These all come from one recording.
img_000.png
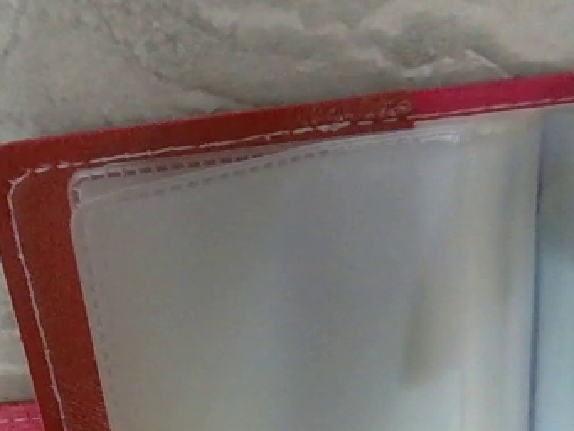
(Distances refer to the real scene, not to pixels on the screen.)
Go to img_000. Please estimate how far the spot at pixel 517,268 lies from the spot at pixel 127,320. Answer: 0.055 meters
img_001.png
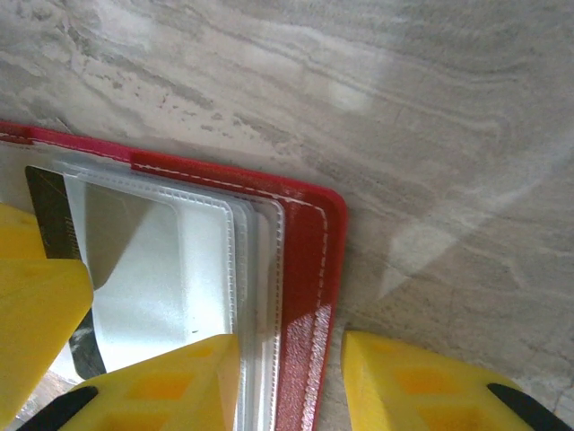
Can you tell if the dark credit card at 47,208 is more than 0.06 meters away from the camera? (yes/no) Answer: yes
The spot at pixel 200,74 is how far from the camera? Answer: 0.079 meters
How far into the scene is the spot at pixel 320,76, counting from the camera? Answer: 0.069 meters
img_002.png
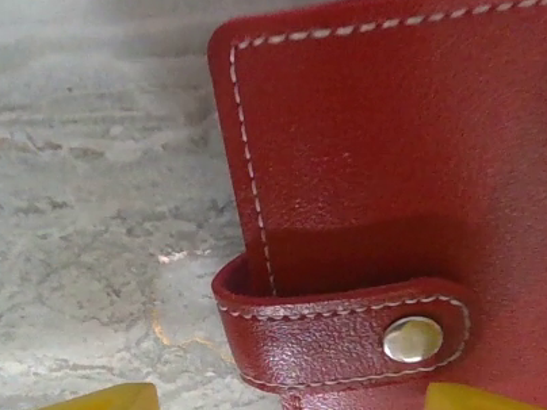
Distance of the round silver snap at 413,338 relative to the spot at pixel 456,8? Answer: 0.050 meters
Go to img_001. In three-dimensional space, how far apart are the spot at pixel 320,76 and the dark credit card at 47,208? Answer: 0.091 meters
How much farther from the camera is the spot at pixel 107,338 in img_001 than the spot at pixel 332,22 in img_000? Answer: 0.025 meters
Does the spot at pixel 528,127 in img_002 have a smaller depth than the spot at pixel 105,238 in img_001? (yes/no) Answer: yes
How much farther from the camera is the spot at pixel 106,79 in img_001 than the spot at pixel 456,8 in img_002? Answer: 0.021 meters
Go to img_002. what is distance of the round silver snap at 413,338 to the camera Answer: 0.086 meters
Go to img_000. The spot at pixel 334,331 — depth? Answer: 0.092 meters
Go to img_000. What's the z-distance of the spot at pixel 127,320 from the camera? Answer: 0.089 meters
